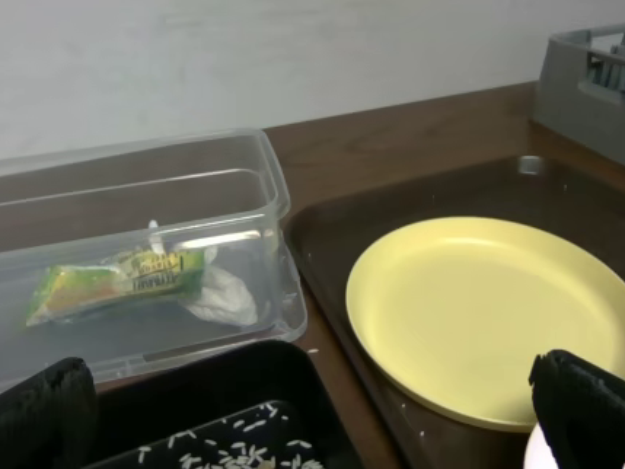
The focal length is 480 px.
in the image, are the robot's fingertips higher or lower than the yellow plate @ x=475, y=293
lower
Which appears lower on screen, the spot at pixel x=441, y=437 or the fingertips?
the spot at pixel x=441, y=437
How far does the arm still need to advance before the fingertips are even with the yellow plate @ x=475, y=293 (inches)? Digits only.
8.2
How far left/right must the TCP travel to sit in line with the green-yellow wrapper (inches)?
left 4.5
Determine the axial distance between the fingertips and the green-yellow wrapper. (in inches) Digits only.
7.9
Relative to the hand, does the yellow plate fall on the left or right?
right
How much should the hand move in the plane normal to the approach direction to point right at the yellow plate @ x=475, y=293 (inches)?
right 4.7, down 5.1
